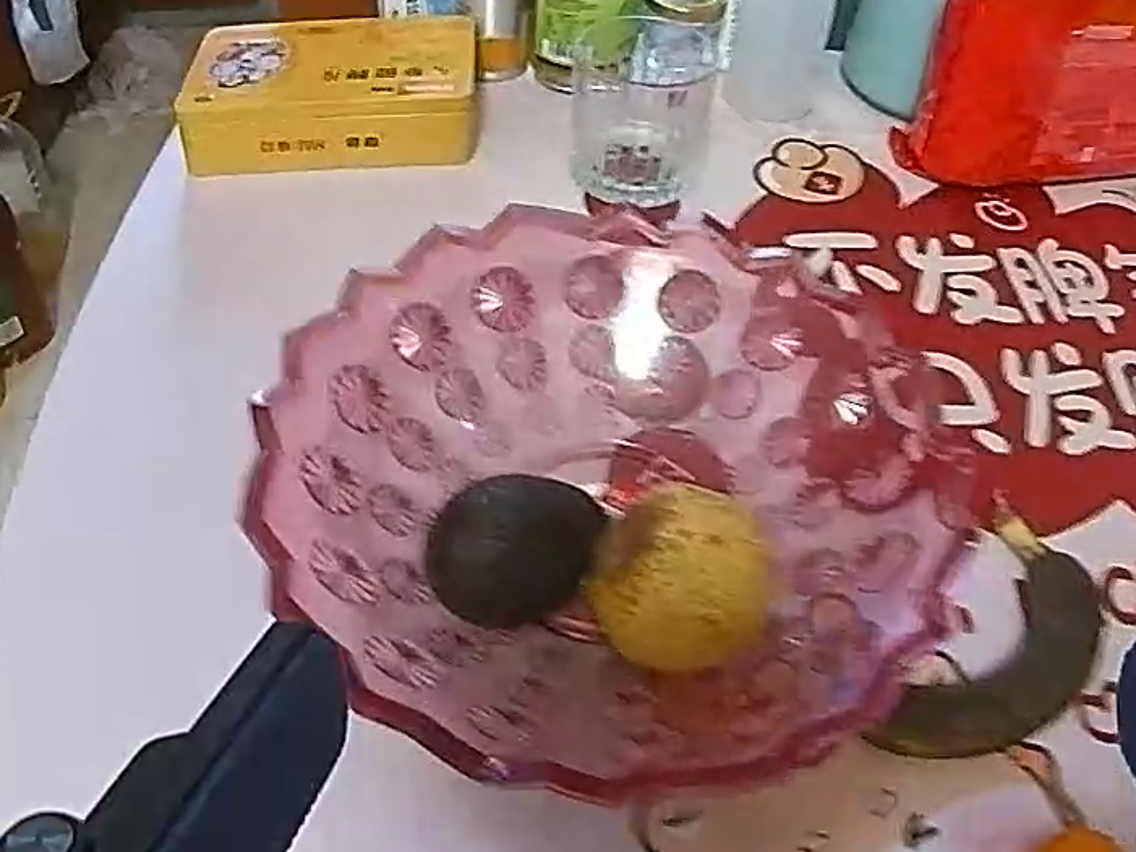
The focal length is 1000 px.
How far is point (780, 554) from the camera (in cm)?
41.0
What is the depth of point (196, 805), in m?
0.075
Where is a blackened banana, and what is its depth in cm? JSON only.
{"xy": [1028, 655], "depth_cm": 37.9}
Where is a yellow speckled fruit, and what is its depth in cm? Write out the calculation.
Pixel: (686, 577)
Edges: (657, 673), (710, 491)
Apparent span = sqrt((710 - 657)^2 + (673 - 491)^2) = 190 px
True span ≈ 6.8 cm
Depth = focal length * true span / apparent span = 1000 * 6.8 / 190 = 35.8 cm
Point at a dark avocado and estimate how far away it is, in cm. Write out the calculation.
Pixel: (506, 549)
Edges: (433, 520), (585, 579)
Apparent span = sqrt((585 - 433)^2 + (579 - 520)^2) = 163 px
True span ≈ 6.0 cm
Depth = focal length * true span / apparent span = 1000 * 6.0 / 163 = 36.8 cm
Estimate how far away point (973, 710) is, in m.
0.358
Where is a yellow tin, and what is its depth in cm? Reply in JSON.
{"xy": [331, 97], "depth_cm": 53.1}
